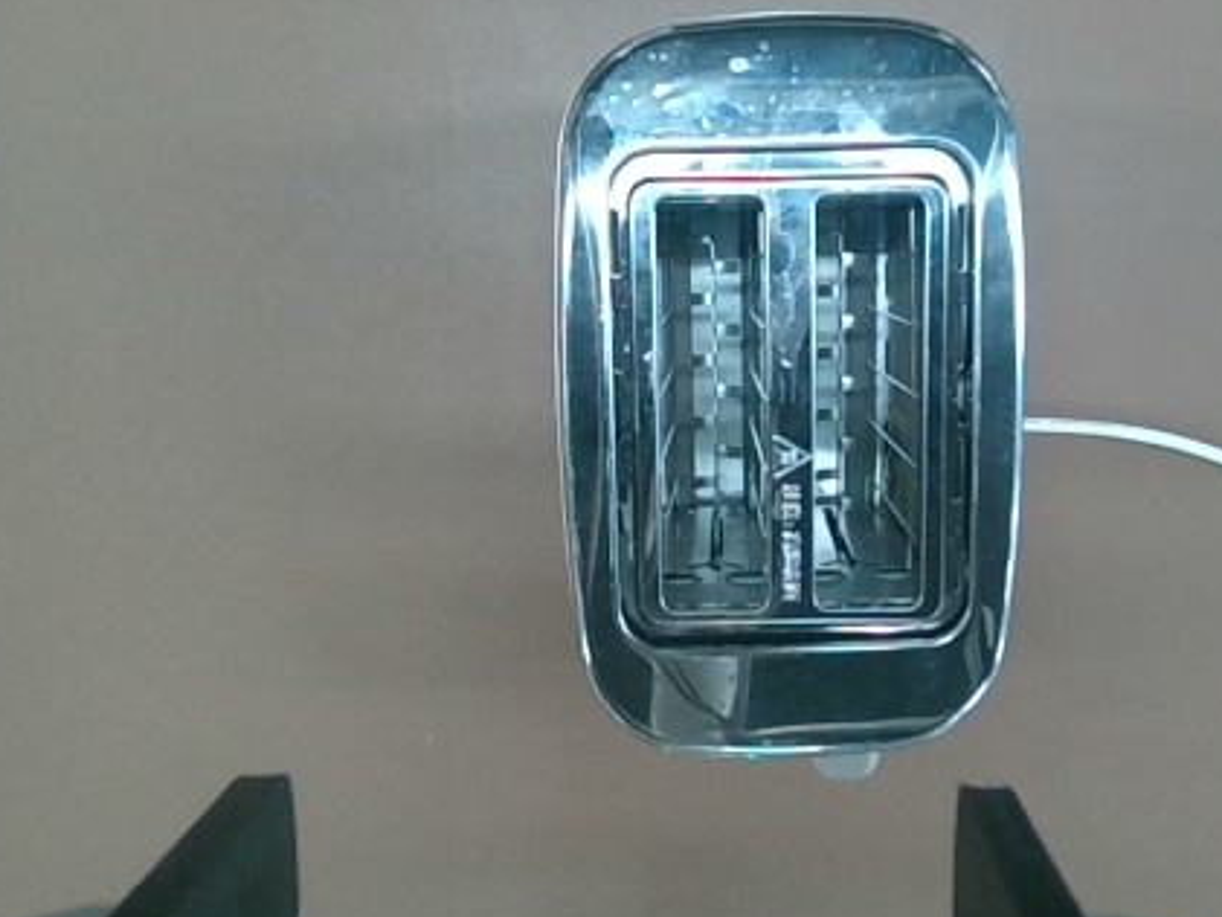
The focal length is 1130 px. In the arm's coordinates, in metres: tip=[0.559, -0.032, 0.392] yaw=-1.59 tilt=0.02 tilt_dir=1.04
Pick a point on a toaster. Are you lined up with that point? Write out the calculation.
Toaster: pixel (785, 430)
Spot straight below the gripper: (691, 436)
Gap right in the picture ~ 0.034 m
Gap up in the picture ~ 0.027 m
Picture right, in the arm's axes = (cos(yaw), sin(yaw)) = (cos(-1.59), sin(-1.59)) = (-0.019, -1.000)
Picture up, in the arm's axes = (-sin(yaw), cos(yaw)) = (1.000, -0.019)
Move = gap right * picture right + gap up * picture up = 0.034 * (-0.019, -1.000) + 0.027 * (1.000, -0.019) = (0.026, -0.035) m
Target = tip + move = (0.559, -0.032) + (0.026, -0.035) = (0.585, -0.067) m
Length of the move = sqrt(0.026**2 + (-0.035)**2) = 0.044 m
Lined up (within 0.02 m)? 0.044 >= 0.02, so no
